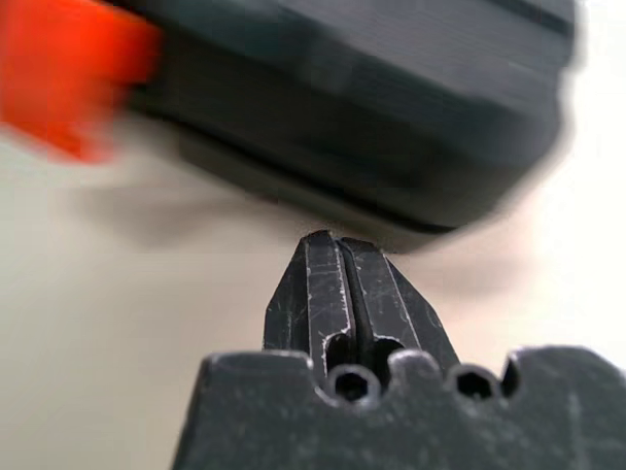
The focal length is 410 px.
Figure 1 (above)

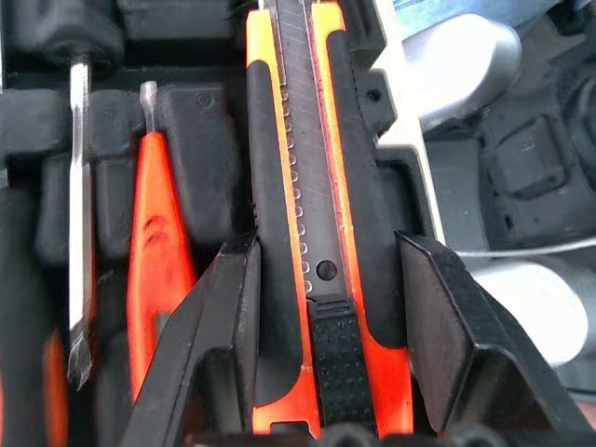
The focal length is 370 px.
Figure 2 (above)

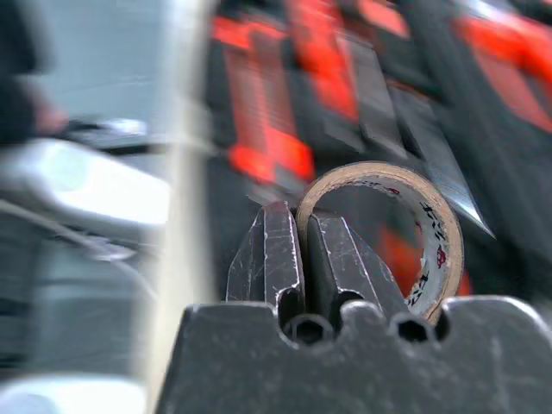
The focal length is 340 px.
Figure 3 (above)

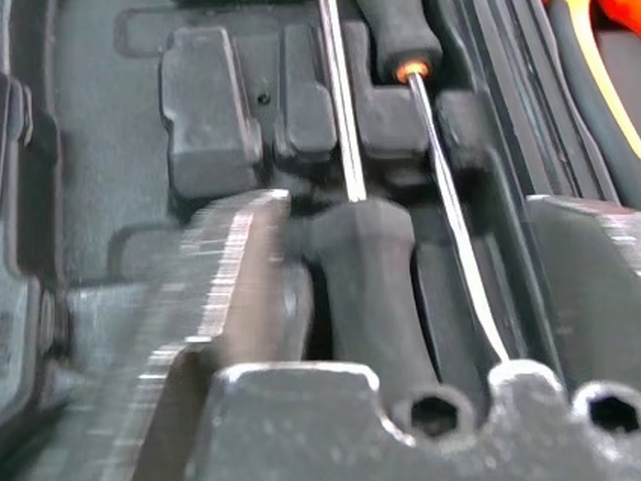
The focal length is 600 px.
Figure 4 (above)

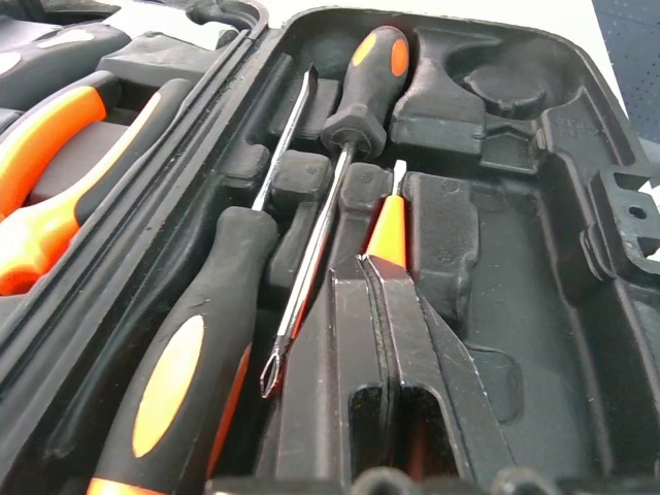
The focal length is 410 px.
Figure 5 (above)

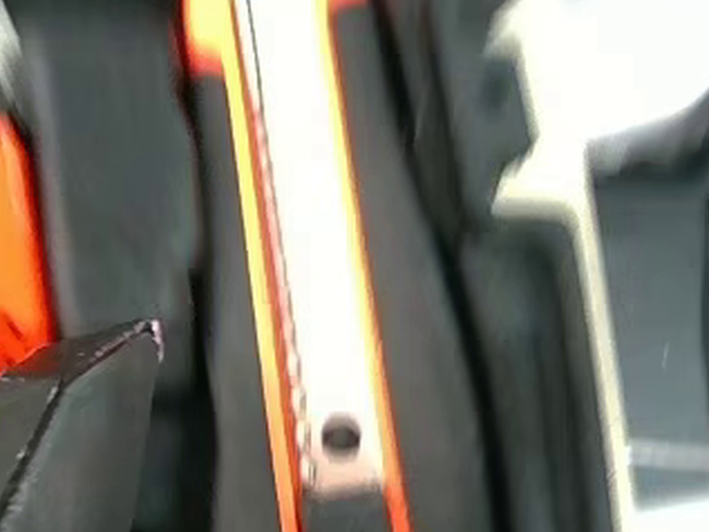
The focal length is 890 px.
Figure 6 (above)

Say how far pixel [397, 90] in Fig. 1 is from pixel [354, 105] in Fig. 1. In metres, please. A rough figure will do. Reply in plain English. A straight line from pixel [397, 90] in Fig. 1 to pixel [354, 105] in Fig. 1 would be 0.01 meters long.
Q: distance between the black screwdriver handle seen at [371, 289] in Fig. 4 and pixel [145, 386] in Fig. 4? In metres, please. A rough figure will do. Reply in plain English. The real-world distance between the black screwdriver handle seen at [371, 289] in Fig. 4 and pixel [145, 386] in Fig. 4 is approximately 0.07 meters.
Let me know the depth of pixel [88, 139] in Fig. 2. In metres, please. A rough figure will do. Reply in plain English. Pixel [88, 139] in Fig. 2 sits 0.10 meters from the camera.
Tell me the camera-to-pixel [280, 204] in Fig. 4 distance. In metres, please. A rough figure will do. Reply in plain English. Measured from the camera, pixel [280, 204] in Fig. 4 is 0.12 meters away.
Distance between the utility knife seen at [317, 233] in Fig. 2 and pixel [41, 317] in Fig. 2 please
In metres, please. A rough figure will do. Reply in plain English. Measured point to point, the utility knife seen at [317, 233] in Fig. 2 and pixel [41, 317] in Fig. 2 are 0.07 meters apart.
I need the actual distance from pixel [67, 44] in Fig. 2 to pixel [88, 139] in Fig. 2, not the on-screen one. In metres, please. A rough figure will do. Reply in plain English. The straight-line distance between pixel [67, 44] in Fig. 2 and pixel [88, 139] in Fig. 2 is 0.03 meters.
